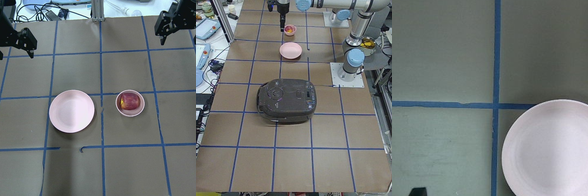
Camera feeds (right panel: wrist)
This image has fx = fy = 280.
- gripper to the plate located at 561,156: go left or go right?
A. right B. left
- A
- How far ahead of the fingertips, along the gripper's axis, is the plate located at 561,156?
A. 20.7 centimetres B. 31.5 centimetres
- B
